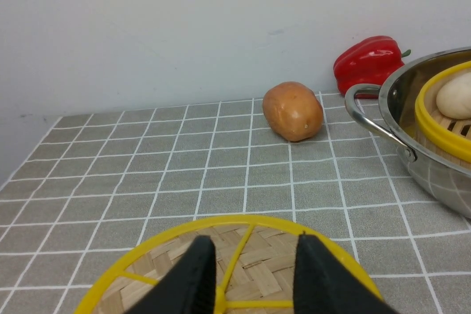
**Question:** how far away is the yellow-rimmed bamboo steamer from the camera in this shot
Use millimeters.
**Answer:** 300 mm

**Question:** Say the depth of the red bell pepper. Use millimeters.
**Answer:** 485 mm

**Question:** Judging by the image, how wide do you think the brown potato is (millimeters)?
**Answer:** 60 mm

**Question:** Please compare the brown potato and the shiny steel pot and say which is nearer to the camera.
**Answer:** the shiny steel pot

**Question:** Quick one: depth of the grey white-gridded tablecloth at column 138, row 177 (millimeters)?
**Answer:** 443 mm

